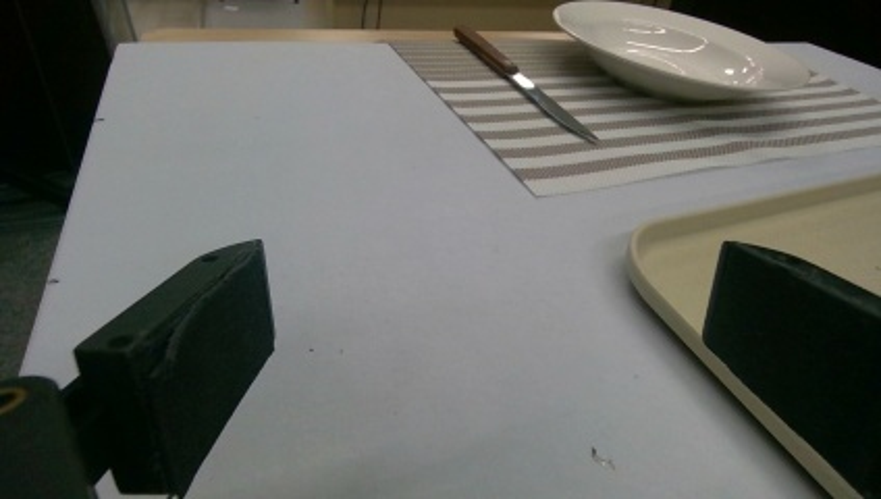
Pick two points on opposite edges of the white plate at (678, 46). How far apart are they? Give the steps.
Physical size: about 18.7 cm
Edges: (558, 24), (795, 87)
Size in the image = sqrt((795 - 558)^2 + (87 - 24)^2) = 245 px
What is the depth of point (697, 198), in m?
0.259
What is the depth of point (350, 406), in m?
0.139
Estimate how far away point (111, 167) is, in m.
0.215
